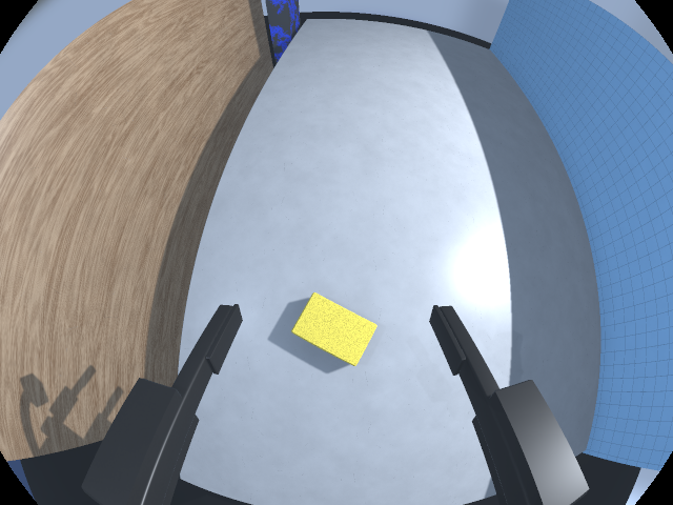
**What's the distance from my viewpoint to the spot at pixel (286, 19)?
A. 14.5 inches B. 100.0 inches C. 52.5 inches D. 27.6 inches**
D. 27.6 inches

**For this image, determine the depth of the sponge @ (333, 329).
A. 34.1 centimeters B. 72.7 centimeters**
A. 34.1 centimeters

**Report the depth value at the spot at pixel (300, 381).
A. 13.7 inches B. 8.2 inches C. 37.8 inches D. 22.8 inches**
A. 13.7 inches

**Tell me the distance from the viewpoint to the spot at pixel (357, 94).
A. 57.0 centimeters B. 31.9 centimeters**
A. 57.0 centimeters

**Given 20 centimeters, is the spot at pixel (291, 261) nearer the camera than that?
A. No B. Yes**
A. No

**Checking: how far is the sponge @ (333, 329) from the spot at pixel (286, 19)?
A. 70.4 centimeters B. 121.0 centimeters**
B. 121.0 centimeters

